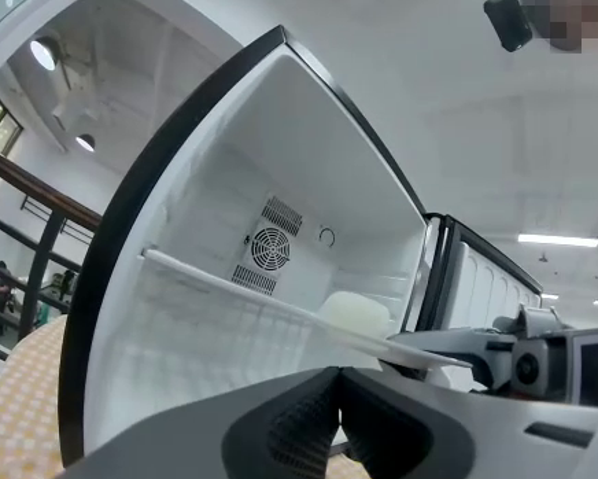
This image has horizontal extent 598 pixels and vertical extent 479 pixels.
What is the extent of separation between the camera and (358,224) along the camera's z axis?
1.475 ft

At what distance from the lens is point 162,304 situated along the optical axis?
0.30 m

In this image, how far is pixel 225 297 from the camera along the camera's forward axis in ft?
1.17

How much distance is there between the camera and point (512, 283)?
0.32 m

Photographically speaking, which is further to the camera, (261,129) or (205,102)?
(261,129)

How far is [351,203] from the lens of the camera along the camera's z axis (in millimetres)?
397

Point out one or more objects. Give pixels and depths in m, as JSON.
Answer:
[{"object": "plate", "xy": [431, 360], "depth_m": 0.119}]

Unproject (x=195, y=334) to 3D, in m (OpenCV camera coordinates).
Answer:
(-0.182, 0.156, 0.321)

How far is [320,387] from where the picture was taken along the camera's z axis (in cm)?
7.8

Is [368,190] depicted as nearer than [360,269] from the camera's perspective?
Yes

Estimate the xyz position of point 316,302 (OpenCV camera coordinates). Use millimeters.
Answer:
(38, 146, 462)

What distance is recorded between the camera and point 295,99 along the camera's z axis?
0.24 metres

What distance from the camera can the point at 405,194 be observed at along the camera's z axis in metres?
0.32

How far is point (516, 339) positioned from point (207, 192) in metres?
0.43

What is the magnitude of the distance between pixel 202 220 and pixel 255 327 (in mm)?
220

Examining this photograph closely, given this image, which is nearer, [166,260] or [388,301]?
[166,260]

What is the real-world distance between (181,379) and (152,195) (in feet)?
0.93

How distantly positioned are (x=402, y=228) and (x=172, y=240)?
41.6cm
